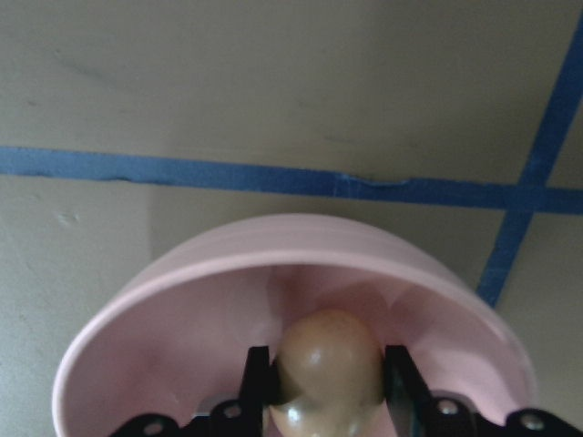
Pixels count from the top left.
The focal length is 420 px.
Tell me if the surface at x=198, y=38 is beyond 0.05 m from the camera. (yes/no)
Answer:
Yes
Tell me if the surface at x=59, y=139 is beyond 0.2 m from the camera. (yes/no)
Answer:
No
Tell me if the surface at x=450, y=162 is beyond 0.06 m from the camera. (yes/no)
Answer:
Yes
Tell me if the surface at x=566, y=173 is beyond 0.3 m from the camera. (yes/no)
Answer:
No
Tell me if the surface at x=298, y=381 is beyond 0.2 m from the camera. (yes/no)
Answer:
No
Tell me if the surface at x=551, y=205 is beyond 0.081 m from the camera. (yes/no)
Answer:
Yes
